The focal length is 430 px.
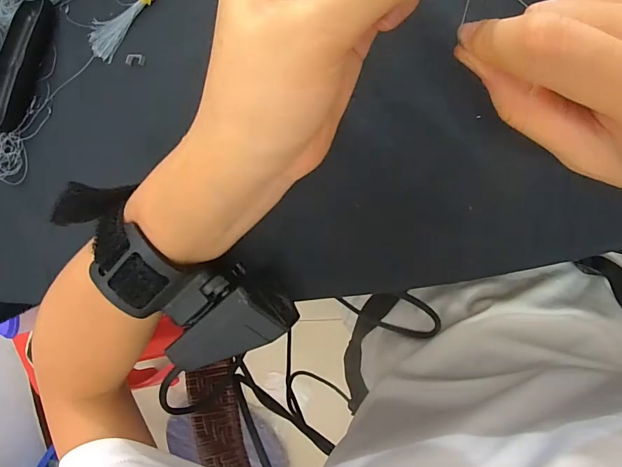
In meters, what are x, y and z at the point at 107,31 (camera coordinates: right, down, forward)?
(-0.152, -0.133, 0.255)

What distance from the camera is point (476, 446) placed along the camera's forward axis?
0.207m

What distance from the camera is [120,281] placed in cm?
16.2

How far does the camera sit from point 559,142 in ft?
0.382

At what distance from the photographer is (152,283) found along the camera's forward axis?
165 mm

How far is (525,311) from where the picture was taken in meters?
0.306

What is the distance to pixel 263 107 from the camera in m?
0.119

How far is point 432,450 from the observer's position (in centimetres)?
21.8

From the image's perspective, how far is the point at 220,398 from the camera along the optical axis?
1.015 ft

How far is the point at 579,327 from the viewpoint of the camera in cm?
29.2

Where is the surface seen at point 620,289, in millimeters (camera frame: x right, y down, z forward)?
(278, 63, 317)

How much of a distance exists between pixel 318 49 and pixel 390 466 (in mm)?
221

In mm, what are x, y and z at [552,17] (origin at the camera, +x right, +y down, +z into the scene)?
(53, -47, 75)
